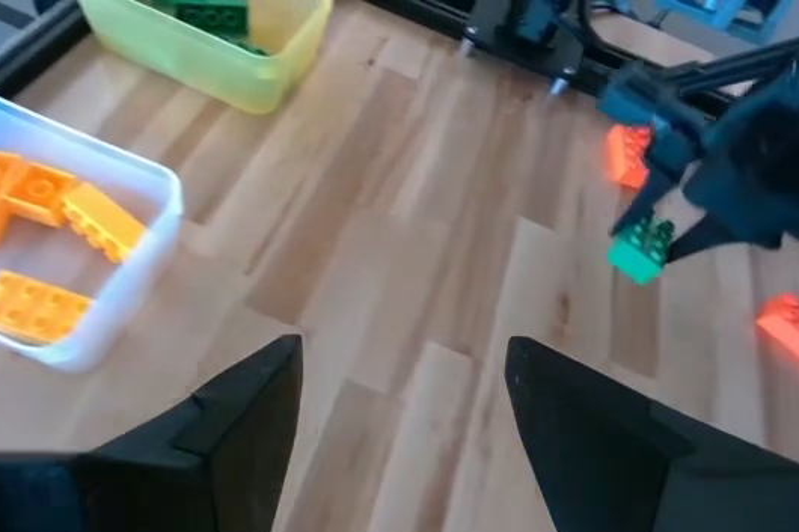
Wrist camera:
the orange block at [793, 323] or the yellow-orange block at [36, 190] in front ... The yellow-orange block
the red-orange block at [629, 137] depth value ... 464 mm
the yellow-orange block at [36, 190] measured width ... 34 mm
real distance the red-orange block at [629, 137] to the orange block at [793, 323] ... 209 mm
